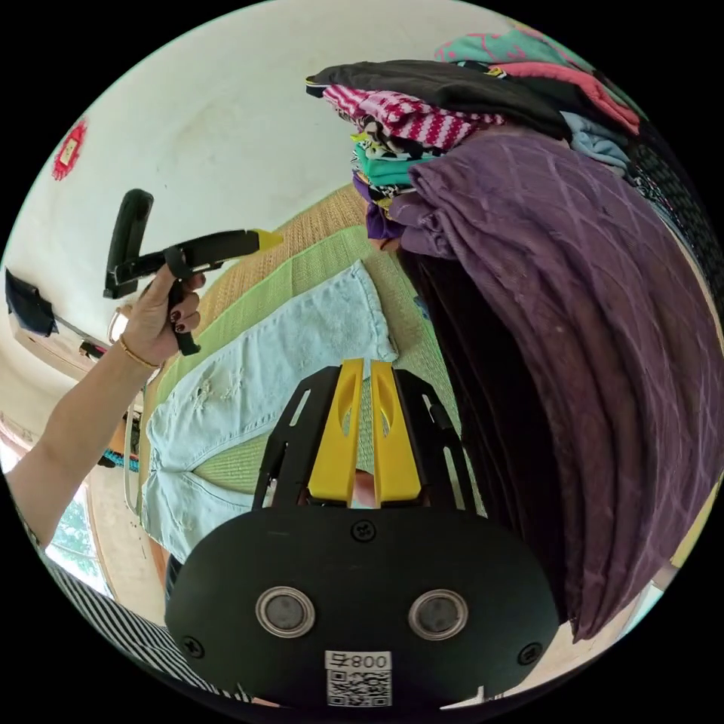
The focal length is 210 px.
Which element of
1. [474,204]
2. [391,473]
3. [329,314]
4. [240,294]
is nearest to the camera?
[391,473]

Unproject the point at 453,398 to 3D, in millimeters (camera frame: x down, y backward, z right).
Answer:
(29, -194, 88)

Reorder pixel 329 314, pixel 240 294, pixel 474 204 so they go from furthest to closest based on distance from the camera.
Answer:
pixel 240 294 → pixel 329 314 → pixel 474 204

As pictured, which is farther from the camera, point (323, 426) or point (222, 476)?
point (222, 476)

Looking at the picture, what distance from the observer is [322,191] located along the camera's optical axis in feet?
1.551

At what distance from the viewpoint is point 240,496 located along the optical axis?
26.6 cm

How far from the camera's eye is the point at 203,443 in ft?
1.160

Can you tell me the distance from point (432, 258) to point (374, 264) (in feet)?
0.614

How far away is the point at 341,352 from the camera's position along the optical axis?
0.879 feet

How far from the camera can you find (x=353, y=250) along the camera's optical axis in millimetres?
333

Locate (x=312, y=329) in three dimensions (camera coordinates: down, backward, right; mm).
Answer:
(-57, -304, -75)

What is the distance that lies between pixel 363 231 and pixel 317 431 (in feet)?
1.248

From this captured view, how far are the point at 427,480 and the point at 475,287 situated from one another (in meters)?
0.112

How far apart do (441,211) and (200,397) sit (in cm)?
55.6

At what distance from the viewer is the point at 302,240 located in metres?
0.430

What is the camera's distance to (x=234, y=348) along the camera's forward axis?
39.5 centimetres

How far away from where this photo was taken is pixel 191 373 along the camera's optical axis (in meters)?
0.470

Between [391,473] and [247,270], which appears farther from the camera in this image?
[247,270]

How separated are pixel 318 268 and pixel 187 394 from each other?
47.7 centimetres

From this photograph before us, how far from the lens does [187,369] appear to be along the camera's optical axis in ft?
1.655

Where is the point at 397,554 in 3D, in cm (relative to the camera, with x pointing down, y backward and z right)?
(4.5, -3.9, 0.8)

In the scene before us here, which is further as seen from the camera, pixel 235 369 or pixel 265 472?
pixel 235 369
